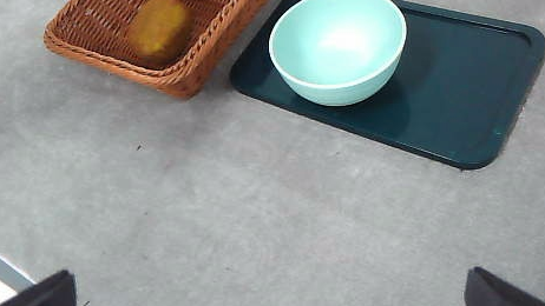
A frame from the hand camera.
| range to the mint-green bowl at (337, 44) from gripper tips (millimeters) | 420 |
| the dark flat plate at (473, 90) horizontal offset from tool tip (millimeters) | right by 178 |
| fingertip plane to the dark flat plate (millimeters) | 354 |
